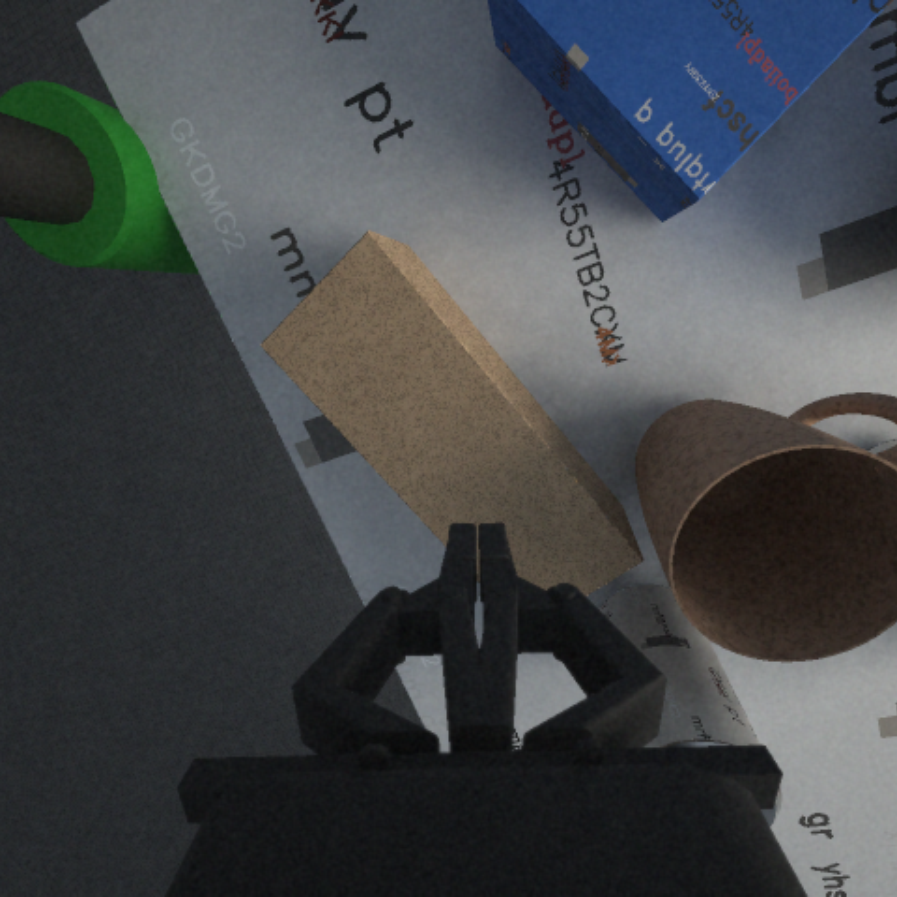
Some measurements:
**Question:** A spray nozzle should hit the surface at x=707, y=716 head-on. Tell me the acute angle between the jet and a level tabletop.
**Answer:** Around 0 deg

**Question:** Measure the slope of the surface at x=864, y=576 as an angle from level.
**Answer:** Around 89 deg

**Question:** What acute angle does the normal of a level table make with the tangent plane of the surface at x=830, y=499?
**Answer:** Around 4 deg

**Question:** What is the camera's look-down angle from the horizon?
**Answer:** Around 69 deg

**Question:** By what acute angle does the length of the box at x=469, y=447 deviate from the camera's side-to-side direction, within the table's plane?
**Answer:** Around 48 deg

